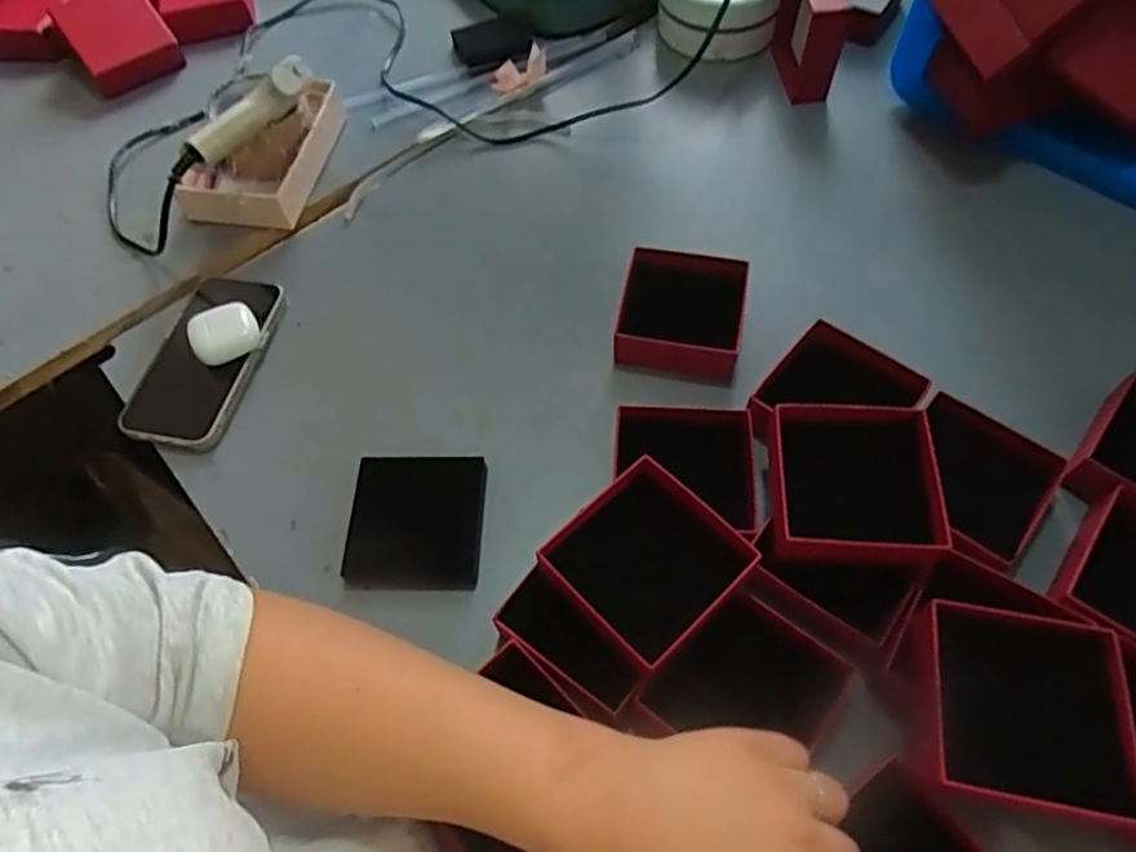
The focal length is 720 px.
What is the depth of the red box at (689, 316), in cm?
53.0
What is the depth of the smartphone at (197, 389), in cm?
53.7
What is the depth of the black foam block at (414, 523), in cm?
46.7
